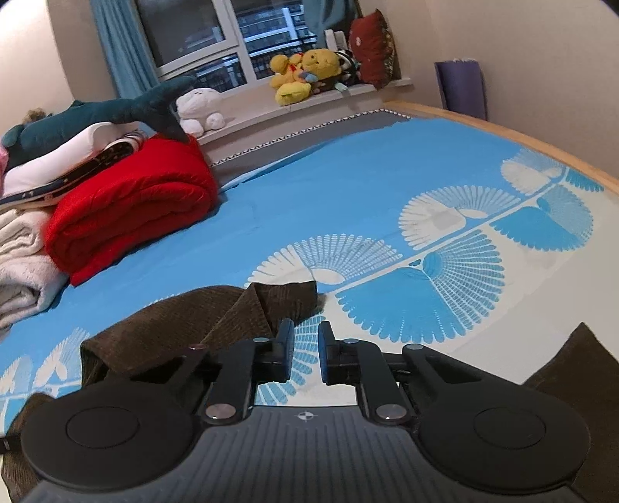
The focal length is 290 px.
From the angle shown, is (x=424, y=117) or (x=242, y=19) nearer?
(x=424, y=117)

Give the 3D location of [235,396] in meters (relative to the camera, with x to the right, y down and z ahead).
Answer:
(-0.017, 0.033, 0.062)

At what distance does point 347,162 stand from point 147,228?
60.3 cm

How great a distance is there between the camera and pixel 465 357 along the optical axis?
28.5cm

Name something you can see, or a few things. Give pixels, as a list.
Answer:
- window (217, 43)

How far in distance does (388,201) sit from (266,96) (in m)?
1.12

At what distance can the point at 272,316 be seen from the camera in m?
0.38

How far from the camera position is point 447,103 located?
1.01 metres

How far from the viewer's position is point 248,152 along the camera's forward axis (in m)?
1.15

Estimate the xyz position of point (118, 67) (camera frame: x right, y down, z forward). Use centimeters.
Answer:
(-113.9, -117.0, 117.7)

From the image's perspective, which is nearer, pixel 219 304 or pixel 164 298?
pixel 219 304

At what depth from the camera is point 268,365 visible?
89 millimetres

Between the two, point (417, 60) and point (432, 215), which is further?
point (417, 60)

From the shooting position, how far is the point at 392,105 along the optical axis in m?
1.16

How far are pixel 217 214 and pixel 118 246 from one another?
32.1 cm

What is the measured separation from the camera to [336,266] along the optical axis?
47.5 cm

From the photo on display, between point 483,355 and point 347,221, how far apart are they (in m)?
0.36

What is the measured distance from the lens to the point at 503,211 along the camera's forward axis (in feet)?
1.48
